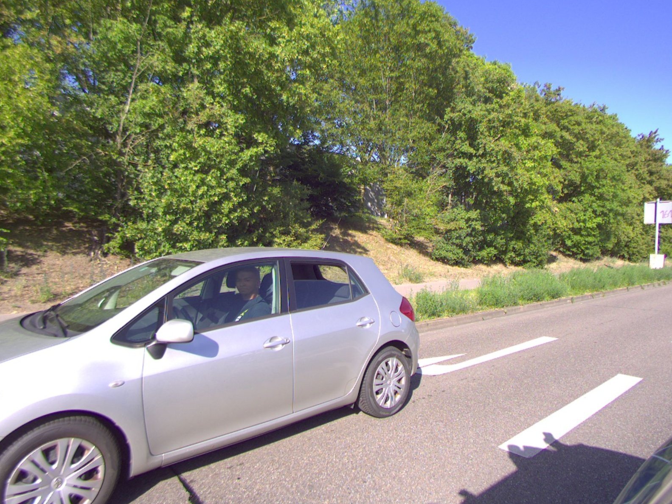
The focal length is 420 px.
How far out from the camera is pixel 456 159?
16291 millimetres

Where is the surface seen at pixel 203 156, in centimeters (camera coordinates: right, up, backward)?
(-306, 212, -962)

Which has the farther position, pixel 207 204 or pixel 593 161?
pixel 593 161

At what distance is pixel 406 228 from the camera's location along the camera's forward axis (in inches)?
719

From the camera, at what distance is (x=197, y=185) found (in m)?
10.3

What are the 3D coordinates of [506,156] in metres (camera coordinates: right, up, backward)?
(6.73, 3.65, -16.75)

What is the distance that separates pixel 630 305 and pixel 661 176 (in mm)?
35327

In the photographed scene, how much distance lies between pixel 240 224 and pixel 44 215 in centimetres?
508

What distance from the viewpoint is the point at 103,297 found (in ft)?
9.62

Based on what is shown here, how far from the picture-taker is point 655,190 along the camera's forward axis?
3335 centimetres

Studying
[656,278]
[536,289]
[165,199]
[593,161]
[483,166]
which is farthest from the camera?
[593,161]

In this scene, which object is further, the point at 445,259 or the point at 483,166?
the point at 445,259

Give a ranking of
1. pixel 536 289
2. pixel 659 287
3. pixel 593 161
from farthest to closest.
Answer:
1. pixel 593 161
2. pixel 659 287
3. pixel 536 289

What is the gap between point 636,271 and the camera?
1728 centimetres

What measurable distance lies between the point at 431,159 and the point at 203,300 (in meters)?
19.2

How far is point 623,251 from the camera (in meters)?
34.4

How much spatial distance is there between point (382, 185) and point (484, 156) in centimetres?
506

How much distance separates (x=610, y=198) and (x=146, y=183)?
27.5 meters

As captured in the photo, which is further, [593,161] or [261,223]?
[593,161]

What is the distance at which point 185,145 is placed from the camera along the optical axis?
31.5ft

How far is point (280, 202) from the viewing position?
40.8 feet

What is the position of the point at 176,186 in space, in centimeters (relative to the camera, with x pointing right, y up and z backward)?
(-367, 145, -960)

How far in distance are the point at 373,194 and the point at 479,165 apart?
3360 centimetres
